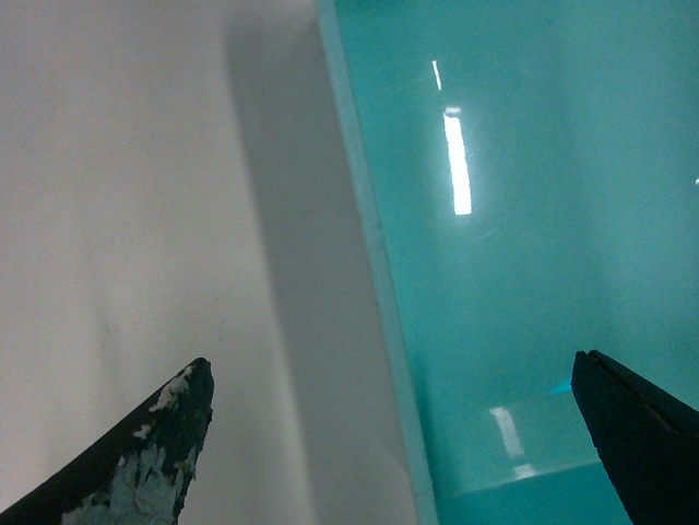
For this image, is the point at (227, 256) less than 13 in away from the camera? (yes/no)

yes

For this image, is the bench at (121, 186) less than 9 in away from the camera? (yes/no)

yes

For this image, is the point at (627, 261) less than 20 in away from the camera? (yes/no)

yes

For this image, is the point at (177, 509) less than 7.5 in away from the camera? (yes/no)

yes

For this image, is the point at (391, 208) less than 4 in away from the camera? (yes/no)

no

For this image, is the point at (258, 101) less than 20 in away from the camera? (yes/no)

yes

